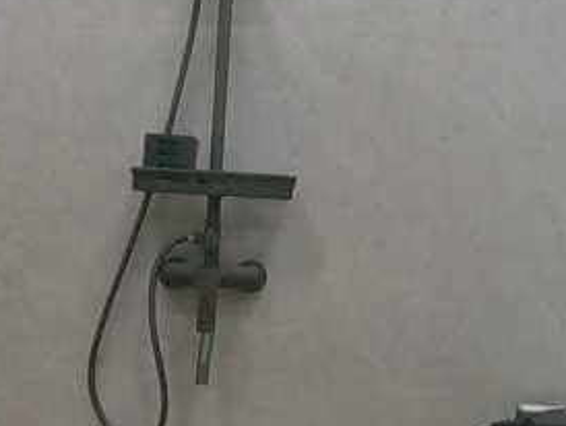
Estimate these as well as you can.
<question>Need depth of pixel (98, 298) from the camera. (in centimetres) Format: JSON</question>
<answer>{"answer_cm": 146.9}</answer>
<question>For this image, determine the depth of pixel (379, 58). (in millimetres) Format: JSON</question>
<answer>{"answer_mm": 1478}</answer>
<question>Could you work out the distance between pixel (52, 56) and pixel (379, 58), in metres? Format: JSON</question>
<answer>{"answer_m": 0.580}</answer>
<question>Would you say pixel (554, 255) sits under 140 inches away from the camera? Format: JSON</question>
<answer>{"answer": true}</answer>
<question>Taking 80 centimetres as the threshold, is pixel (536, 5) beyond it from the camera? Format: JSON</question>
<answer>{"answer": true}</answer>
